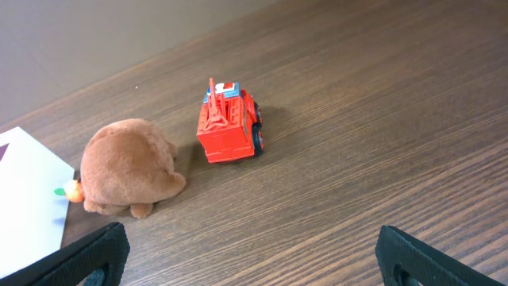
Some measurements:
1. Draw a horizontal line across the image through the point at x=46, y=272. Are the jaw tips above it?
Yes
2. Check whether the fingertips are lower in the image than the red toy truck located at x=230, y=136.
Yes
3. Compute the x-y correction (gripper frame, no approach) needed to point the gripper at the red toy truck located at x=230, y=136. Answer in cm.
2.1 centimetres left and 2.7 centimetres down
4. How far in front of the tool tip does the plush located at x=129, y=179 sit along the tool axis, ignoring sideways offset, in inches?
Roughly 5.2 inches
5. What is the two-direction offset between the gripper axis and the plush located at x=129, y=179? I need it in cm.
11.6 centimetres left and 6.1 centimetres down
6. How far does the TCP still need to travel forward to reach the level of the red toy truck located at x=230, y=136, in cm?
Roughly 15.7 centimetres
